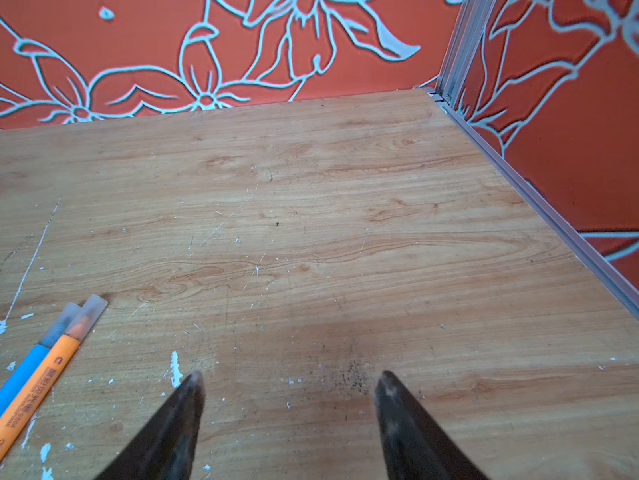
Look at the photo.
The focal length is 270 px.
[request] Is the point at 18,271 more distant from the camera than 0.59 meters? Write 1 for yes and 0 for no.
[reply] 0
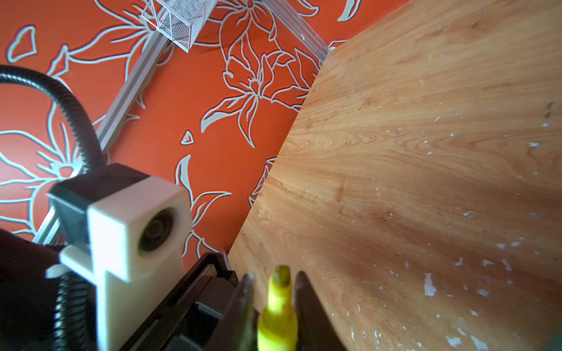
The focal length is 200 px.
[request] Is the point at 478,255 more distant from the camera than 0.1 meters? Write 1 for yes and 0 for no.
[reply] 1
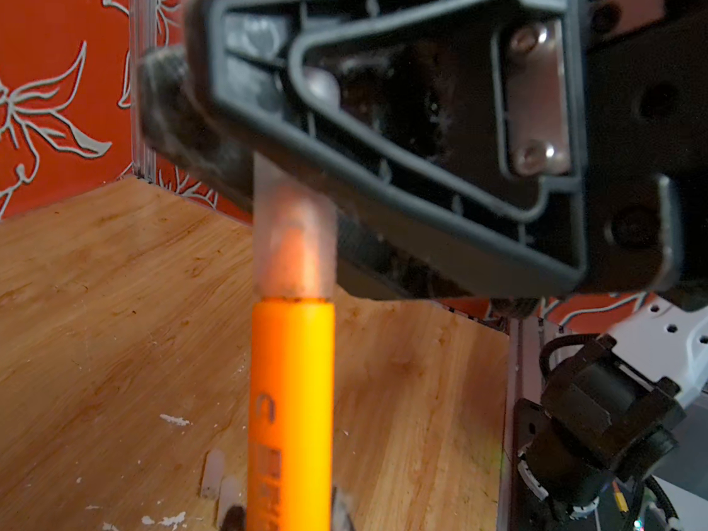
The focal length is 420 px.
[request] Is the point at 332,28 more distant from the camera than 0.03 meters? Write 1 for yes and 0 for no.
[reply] 1
